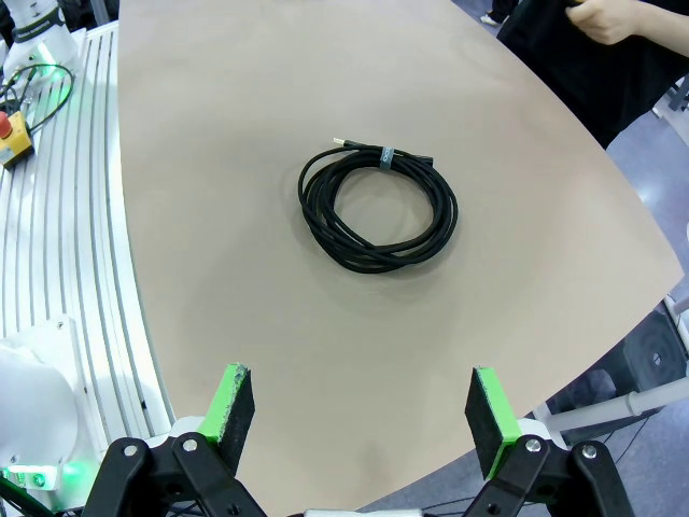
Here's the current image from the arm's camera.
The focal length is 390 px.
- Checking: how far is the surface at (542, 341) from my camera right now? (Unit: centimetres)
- 31.9 cm.
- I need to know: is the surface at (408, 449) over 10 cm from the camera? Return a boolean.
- true
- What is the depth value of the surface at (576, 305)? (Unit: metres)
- About 0.339 m from the camera.
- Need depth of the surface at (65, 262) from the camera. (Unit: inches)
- Roughly 18.0 in.
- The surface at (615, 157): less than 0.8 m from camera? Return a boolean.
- false
